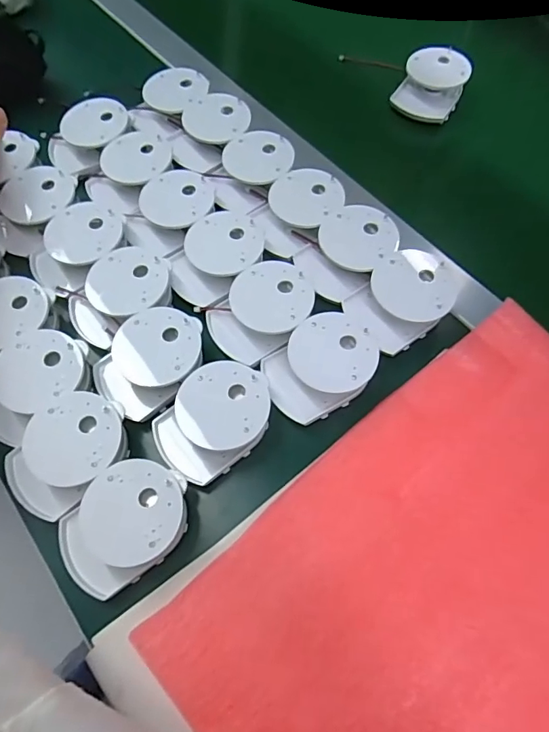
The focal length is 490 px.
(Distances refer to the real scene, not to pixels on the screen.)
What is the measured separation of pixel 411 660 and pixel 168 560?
15.7 centimetres

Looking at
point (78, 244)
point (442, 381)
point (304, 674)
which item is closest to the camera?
point (304, 674)

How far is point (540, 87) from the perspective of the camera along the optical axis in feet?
2.103

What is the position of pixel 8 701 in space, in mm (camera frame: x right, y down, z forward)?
(-101, 128, 186)

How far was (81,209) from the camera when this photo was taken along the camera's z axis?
16.08 inches

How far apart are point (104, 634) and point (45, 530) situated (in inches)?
2.97

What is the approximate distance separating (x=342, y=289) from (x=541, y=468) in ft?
0.623

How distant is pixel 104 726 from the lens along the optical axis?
0.210 metres

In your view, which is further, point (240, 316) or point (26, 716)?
point (240, 316)

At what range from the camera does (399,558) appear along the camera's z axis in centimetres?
30.7

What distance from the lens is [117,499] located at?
30.2cm

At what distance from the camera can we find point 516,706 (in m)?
0.266

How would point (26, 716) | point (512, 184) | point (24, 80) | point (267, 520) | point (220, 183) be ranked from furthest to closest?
1. point (512, 184)
2. point (24, 80)
3. point (220, 183)
4. point (267, 520)
5. point (26, 716)

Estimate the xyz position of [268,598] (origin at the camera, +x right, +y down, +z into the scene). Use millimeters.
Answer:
(-4, 141, 298)

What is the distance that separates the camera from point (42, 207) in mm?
414

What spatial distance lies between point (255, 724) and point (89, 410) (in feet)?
0.690

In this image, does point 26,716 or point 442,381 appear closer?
point 26,716

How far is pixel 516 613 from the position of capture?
0.948 ft

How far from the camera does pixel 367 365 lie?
33.9 centimetres

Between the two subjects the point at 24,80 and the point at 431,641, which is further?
the point at 24,80

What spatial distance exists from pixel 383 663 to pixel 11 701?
19.3 cm

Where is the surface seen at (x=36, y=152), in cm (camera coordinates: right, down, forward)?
(-21.9, -19.7, 45.0)

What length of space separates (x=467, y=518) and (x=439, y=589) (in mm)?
48
